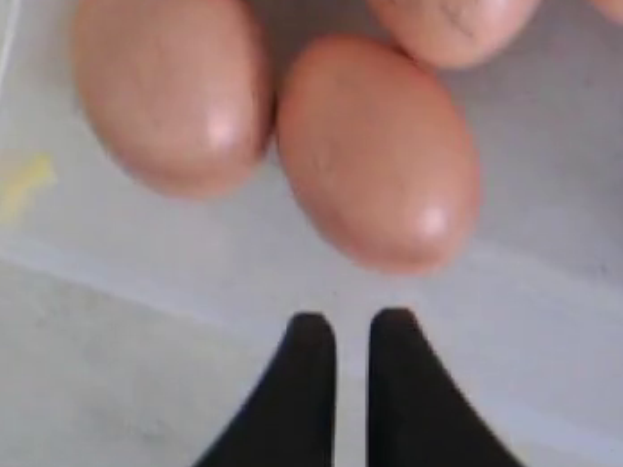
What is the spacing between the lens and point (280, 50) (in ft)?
0.713

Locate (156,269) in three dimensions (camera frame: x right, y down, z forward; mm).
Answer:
(-42, 9, 245)

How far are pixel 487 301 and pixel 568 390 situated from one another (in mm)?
35

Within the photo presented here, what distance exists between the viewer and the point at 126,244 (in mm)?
243

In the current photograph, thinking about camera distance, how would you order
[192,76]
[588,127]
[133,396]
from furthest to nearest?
[133,396], [588,127], [192,76]

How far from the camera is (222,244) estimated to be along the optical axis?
0.241m

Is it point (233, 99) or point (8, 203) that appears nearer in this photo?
point (233, 99)

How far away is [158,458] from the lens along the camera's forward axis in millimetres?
266

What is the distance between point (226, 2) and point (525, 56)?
79 millimetres

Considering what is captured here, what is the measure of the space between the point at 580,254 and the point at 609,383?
39 millimetres

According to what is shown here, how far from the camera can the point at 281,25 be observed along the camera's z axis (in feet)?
0.706

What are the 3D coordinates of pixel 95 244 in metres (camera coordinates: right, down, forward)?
(-0.058, 0.003, 0.244)

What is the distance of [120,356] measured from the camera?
0.840 ft

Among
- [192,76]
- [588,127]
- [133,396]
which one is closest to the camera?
[192,76]

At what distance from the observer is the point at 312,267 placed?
24.1 cm

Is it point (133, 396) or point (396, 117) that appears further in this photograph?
point (133, 396)

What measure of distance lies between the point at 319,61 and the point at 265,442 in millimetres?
116

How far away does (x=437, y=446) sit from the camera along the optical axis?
0.085 m

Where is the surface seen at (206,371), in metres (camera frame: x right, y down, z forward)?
(-0.029, 0.038, 0.256)

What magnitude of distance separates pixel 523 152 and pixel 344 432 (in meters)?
0.096

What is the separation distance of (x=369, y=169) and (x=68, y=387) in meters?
0.125

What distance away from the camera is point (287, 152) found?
7.59 inches

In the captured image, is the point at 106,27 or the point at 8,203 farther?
the point at 8,203
